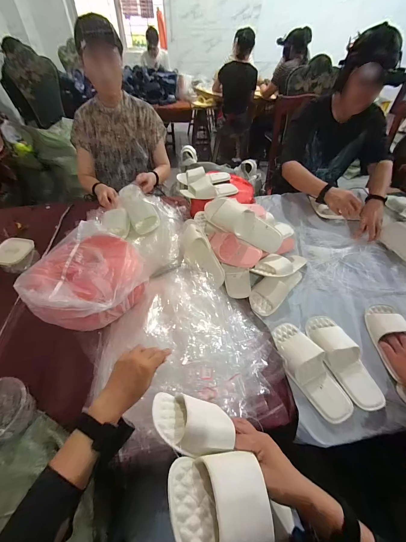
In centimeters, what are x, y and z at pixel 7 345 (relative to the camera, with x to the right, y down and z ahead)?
(-49.1, 18.7, 57.8)

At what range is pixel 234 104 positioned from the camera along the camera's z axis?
200.2 centimetres

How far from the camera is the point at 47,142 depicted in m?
1.52

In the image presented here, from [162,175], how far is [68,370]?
897mm

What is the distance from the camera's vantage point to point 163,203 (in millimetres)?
1016

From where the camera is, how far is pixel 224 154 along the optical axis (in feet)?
7.72

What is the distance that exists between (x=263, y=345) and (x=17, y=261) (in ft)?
2.61

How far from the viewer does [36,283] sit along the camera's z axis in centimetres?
53.5

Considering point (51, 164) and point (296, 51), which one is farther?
point (296, 51)

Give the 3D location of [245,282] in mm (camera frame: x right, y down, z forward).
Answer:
(137, 35, 738)

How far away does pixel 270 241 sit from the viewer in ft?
2.46

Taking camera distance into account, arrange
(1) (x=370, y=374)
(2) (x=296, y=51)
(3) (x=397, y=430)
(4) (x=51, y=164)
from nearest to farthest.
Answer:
(3) (x=397, y=430) < (1) (x=370, y=374) < (4) (x=51, y=164) < (2) (x=296, y=51)

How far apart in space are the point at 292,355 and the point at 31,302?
2.047 feet

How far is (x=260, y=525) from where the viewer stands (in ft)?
0.87

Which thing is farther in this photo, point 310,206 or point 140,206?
point 310,206

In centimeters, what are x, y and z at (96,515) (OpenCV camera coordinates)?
(-20.9, 48.1, 45.1)

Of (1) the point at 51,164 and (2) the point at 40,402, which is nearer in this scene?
(2) the point at 40,402

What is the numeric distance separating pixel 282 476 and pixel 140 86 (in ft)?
9.15

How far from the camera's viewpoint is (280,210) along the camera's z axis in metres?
1.01

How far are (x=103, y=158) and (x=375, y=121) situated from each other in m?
1.17

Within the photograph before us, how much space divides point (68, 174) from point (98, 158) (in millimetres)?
648

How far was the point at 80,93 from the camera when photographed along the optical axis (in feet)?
6.55

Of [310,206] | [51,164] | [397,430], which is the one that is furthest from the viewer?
[51,164]
